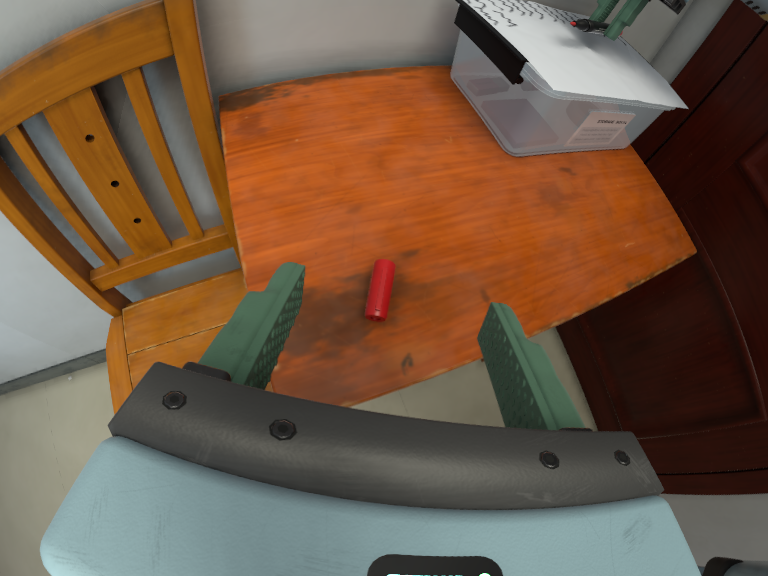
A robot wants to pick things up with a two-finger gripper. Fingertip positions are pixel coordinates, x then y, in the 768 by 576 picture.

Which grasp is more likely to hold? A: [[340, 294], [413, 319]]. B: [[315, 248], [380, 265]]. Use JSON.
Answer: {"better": "A", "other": "finger_hits_object"}

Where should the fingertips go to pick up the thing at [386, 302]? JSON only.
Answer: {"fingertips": [[354, 287], [404, 298]]}

